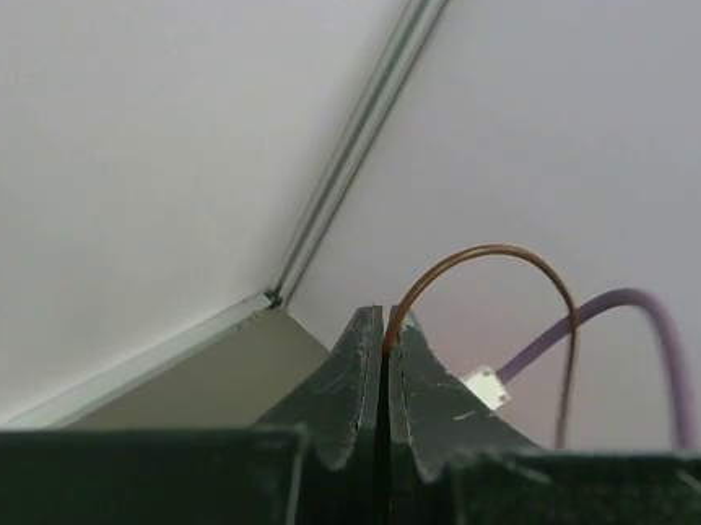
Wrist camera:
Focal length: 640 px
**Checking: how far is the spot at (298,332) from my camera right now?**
roughly 81.2 cm

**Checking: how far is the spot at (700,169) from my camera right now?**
roughly 55.9 cm

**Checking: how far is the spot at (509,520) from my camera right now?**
roughly 3.1 cm

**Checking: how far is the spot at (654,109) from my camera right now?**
roughly 56.5 cm

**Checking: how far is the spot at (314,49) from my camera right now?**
roughly 57.7 cm

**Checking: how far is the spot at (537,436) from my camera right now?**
roughly 72.1 cm

